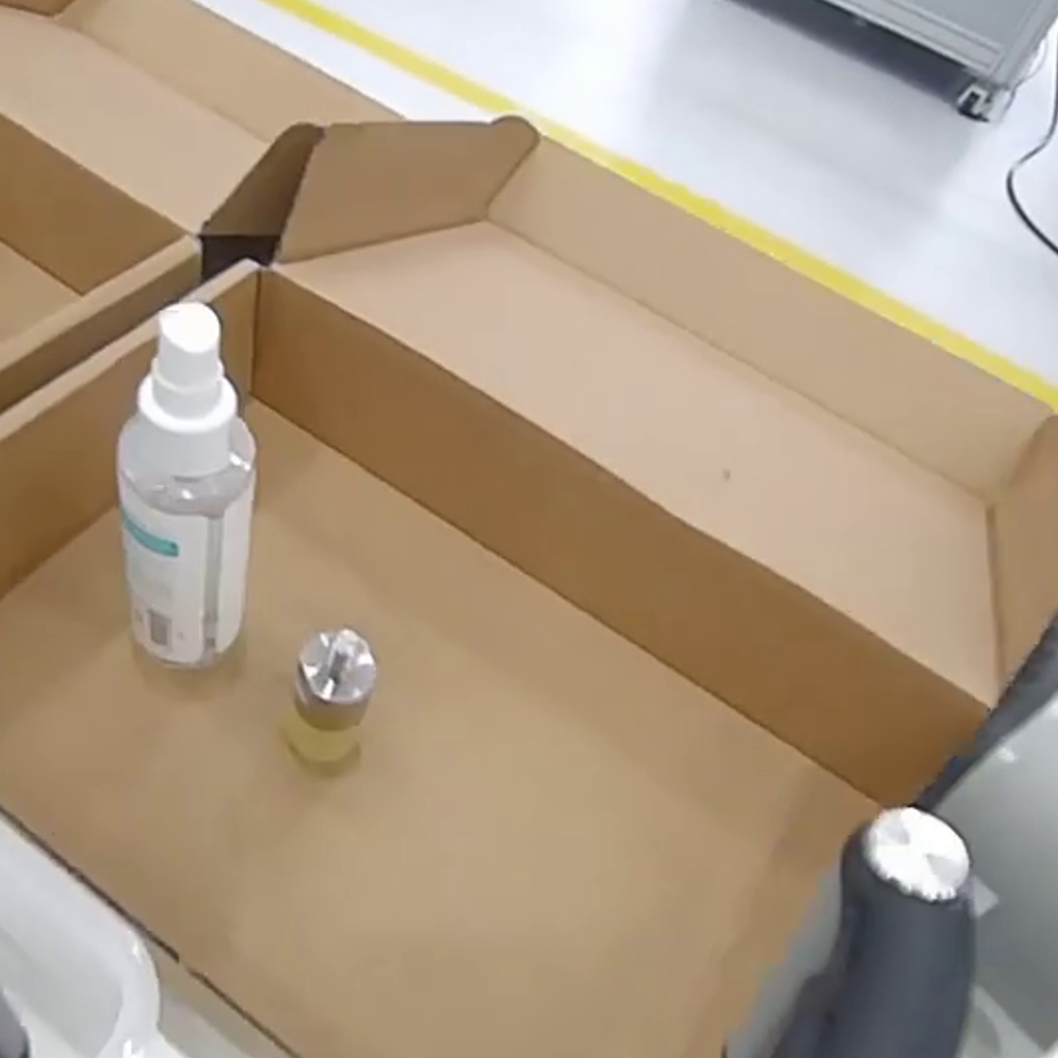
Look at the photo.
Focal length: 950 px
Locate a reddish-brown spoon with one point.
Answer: Not in view
